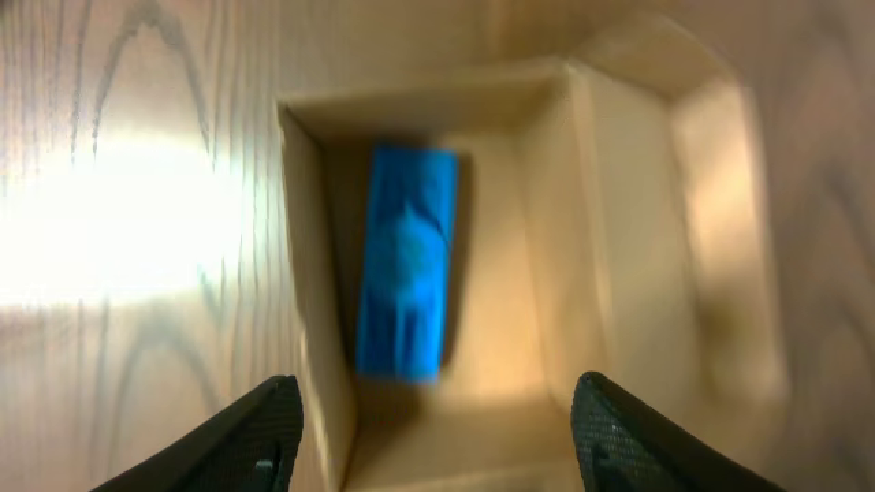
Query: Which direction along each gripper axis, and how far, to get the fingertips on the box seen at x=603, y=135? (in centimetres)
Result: It's 8.6 centimetres right, 2.7 centimetres up and 15.9 centimetres forward.
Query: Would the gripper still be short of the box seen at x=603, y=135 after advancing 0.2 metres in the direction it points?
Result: no
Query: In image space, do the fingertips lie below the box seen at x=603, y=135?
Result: Yes.
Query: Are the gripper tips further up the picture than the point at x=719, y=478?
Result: Yes.
